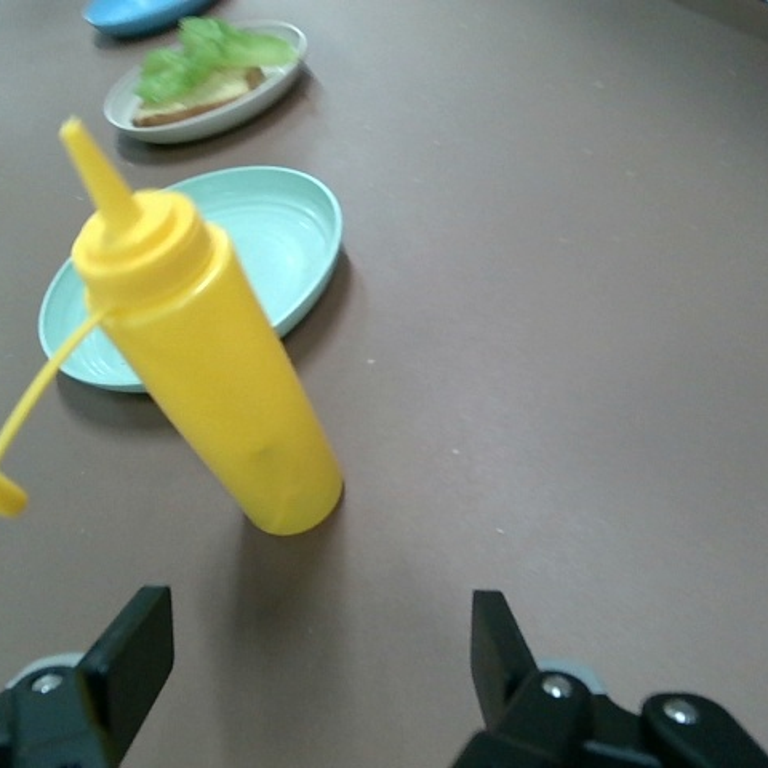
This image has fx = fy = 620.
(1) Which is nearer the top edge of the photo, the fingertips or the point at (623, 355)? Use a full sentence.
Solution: The point at (623, 355) is nearer the top of the photo than the fingertips.
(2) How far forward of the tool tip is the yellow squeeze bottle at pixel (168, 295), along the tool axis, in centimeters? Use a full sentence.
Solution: Counting only the direction the gripper points, the yellow squeeze bottle at pixel (168, 295) is ahead of the jaw tips by 1.4 cm.
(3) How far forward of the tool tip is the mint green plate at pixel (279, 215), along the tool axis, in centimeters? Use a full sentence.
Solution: Counting only the direction the gripper points, the mint green plate at pixel (279, 215) is ahead of the jaw tips by 27.4 cm.
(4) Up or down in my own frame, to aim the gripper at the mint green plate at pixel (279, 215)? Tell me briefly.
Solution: It's up in the gripper's frame.
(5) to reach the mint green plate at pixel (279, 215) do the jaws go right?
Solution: no
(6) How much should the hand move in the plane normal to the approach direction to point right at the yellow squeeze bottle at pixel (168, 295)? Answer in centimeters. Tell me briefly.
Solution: You'd move 4.3 cm to the left and 8.4 cm up.
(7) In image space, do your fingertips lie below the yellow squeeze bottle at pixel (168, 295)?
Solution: Yes.
